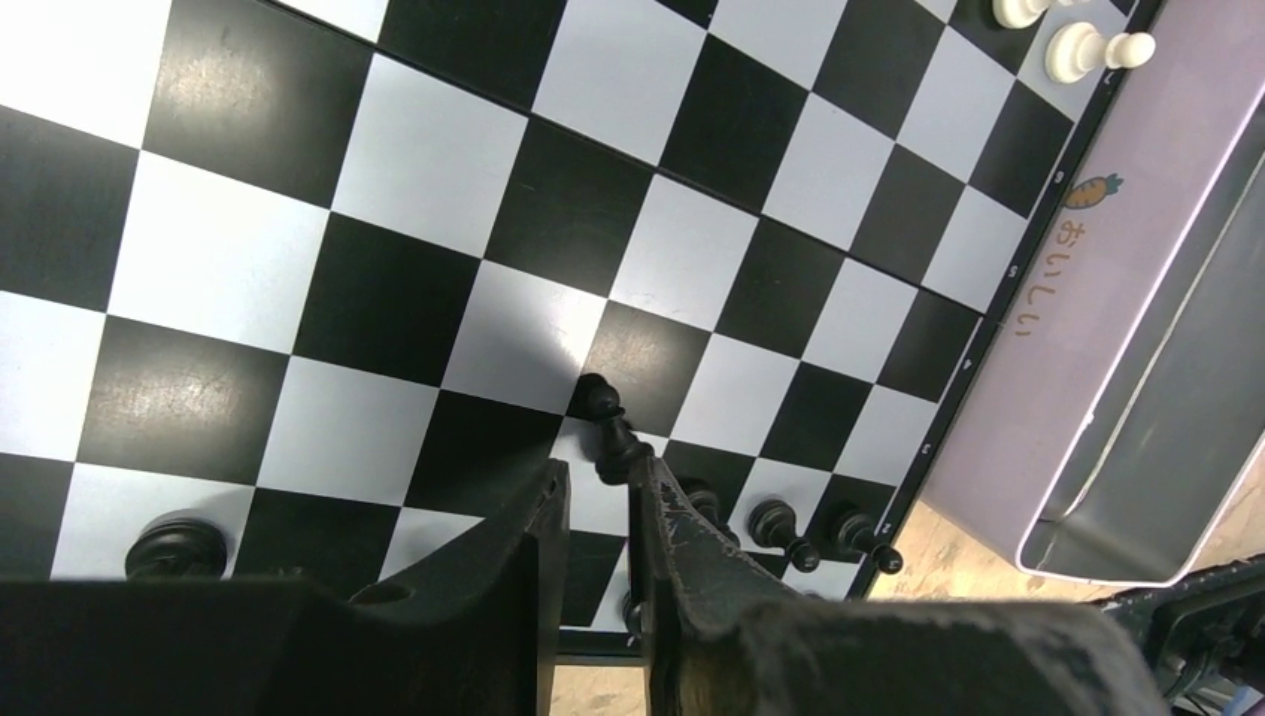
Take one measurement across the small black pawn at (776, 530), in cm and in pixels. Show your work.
Real size: about 2.2 cm
Endpoints: (761, 504), (800, 570)
Size in pixels = sqrt((800 - 761)^2 + (570 - 504)^2) = 77 px
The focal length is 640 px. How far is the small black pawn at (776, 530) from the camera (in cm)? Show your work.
Distance = focal length * real size / size in pixels = 640 * 2.2 / 77 = 18.3 cm
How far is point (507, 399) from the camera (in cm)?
15.4
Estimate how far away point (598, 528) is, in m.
0.178
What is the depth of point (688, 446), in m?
0.180
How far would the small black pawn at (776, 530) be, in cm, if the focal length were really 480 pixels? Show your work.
Distance = focal length * real size / size in pixels = 480 * 2.2 / 77 = 13.7 cm
